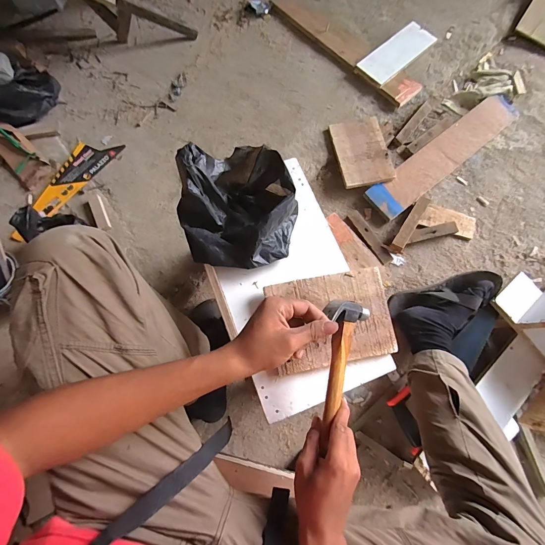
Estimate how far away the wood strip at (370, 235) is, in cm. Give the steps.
Edge pixels: (348, 212), (389, 262)
True span: about 17.4 cm
Apparent span = sqrt((389 - 348)^2 + (262 - 212)^2) = 65 px
Focal length: about 310 px
Distance = focal length * true span / apparent span = 310 * 17.4 / 65 = 83.0 cm
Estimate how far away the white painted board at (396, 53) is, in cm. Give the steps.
Edge pixels: (367, 76), (427, 30)
True span: about 22.6 cm
Apparent span = sqrt((427 - 367)^2 + (76 - 30)^2) = 76 px
Distance = focal length * true span / apparent span = 310 * 22.6 / 76 = 92.2 cm
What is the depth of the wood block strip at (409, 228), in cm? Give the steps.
Edge pixels: (427, 197), (393, 252)
True span: about 17.2 cm
Apparent span = sqrt((427 - 393)^2 + (252 - 197)^2) = 65 px
Distance = focal length * true span / apparent span = 310 * 17.2 / 65 = 82.0 cm
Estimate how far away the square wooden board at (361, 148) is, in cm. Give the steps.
Edge pixels: (351, 120), (370, 185)
True span: about 19.1 cm
Apparent span = sqrt((370 - 351)^2 + (185 - 120)^2) = 68 px
Distance = focal length * true span / apparent span = 310 * 19.1 / 68 = 87.1 cm
